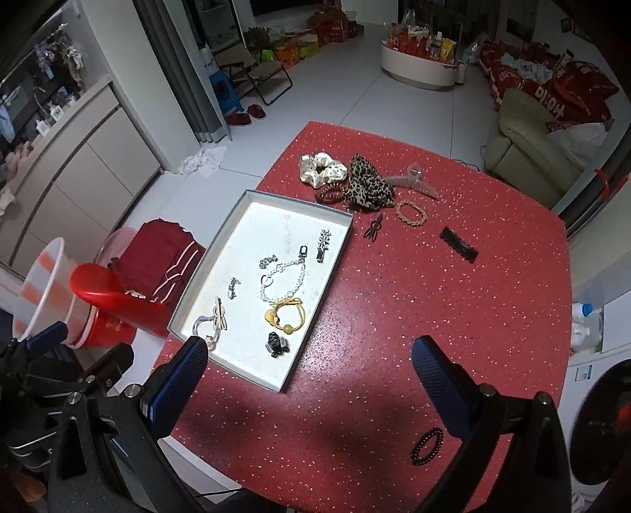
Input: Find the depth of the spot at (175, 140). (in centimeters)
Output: I'd estimate 124.0 centimeters.
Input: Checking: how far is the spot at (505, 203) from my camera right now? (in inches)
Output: 15.9 inches.
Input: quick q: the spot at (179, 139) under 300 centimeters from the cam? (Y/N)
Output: Y
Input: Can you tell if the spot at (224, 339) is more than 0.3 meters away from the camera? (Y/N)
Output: Y
